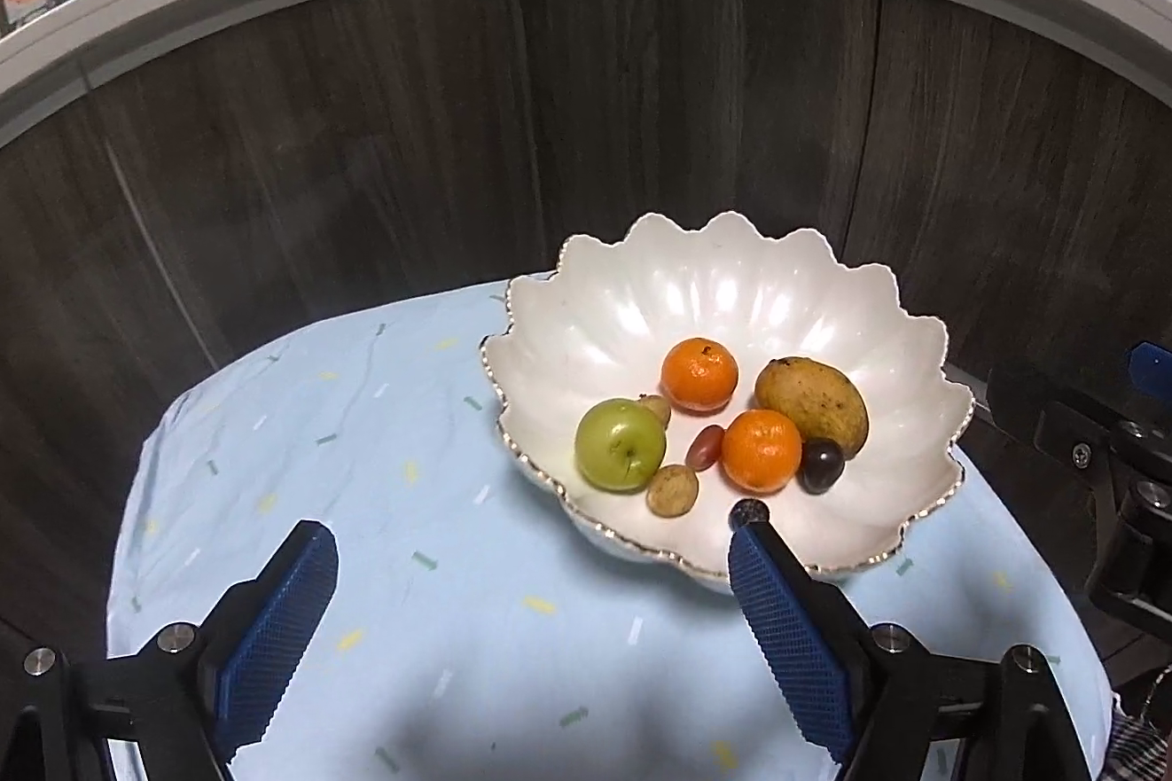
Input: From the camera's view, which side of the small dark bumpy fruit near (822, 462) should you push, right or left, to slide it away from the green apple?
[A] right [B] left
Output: [B] left
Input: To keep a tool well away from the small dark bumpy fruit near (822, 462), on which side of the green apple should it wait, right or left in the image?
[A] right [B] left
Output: [B] left
